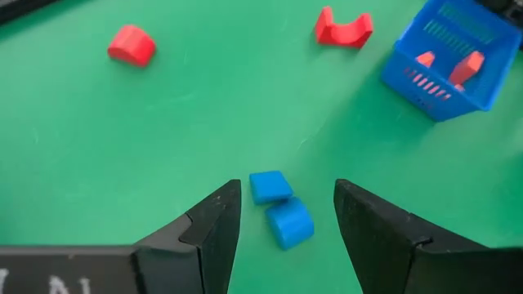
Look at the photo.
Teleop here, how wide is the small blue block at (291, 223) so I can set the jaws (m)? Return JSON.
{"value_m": 0.033}
